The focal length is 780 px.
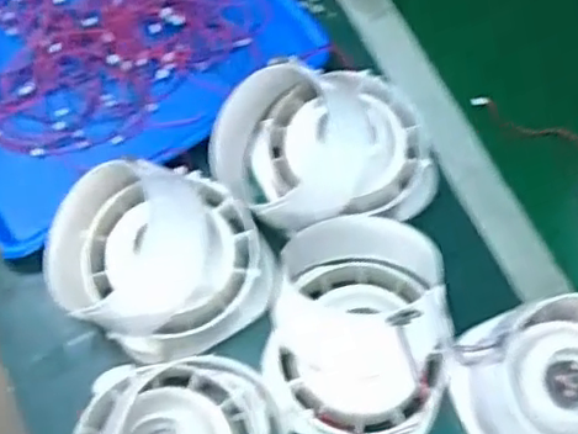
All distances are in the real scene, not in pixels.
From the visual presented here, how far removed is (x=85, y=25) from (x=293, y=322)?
0.334 metres

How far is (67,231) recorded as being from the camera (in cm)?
61.3

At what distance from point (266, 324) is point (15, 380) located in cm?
20.6

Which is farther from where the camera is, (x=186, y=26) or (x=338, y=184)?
(x=186, y=26)

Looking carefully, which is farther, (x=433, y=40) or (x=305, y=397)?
(x=433, y=40)

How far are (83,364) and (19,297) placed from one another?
7.8cm

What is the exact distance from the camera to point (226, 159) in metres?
0.664

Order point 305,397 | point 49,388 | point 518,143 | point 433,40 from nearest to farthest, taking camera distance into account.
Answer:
1. point 305,397
2. point 49,388
3. point 518,143
4. point 433,40

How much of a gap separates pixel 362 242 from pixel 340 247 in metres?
0.017

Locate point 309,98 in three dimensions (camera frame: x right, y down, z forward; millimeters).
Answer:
(17, -97, 636)

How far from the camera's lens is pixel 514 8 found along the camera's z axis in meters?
0.794

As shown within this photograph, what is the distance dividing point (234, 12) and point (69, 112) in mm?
173

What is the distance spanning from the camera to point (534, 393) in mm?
550

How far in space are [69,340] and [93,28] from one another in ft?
0.914

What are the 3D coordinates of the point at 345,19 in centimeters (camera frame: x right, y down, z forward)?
(5.2, -18.1, 71.4)

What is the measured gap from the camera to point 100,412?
0.557m

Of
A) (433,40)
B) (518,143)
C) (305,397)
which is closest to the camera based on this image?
(305,397)

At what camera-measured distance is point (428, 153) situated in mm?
631

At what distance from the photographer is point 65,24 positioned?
27.68 inches

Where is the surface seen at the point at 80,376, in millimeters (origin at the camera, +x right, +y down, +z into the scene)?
(-165, 126, 618)

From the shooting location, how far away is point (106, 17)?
70.5cm

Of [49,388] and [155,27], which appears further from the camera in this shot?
[155,27]

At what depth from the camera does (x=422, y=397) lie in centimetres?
56.7
